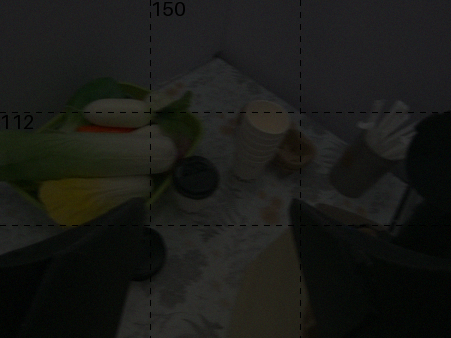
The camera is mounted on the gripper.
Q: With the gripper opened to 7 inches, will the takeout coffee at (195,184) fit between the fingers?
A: yes
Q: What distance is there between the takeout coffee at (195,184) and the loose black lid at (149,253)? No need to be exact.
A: 6 inches
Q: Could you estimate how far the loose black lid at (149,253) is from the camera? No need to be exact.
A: 20 inches
